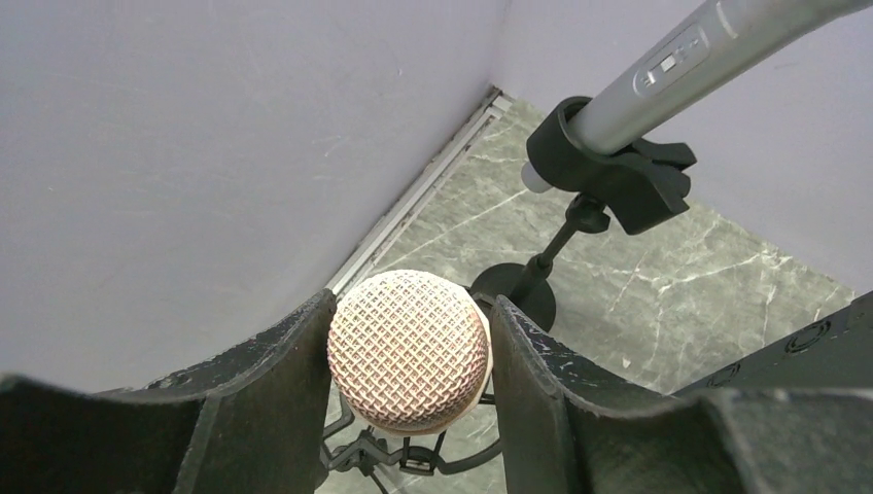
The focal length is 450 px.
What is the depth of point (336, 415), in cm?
50.1
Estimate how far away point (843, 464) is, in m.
0.030
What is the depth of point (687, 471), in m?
0.042
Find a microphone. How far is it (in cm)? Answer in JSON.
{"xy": [410, 331], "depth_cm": 11.2}
